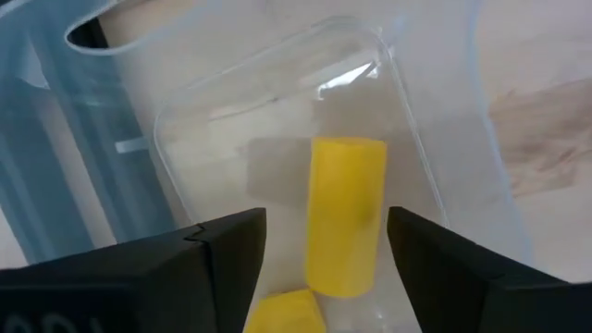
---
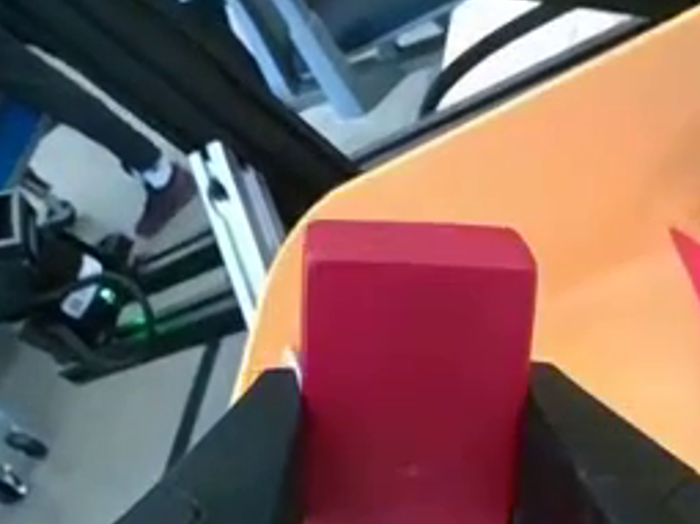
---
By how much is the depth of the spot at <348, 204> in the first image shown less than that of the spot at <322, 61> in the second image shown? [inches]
47.4 inches
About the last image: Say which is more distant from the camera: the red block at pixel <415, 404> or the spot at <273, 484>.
the red block at pixel <415, 404>
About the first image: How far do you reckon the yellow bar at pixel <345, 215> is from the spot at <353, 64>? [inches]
roughly 2.6 inches
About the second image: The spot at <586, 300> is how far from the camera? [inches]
roughly 12.3 inches
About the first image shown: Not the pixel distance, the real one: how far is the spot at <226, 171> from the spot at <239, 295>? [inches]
roughly 3.3 inches
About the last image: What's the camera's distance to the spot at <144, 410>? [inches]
roughly 86.3 inches
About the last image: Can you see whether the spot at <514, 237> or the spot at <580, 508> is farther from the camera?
the spot at <514, 237>
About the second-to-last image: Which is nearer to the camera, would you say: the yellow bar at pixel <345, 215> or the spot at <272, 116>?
the yellow bar at pixel <345, 215>
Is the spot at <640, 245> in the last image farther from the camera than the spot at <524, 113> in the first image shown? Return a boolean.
true
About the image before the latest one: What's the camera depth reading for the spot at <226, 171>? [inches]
roughly 6.0 inches
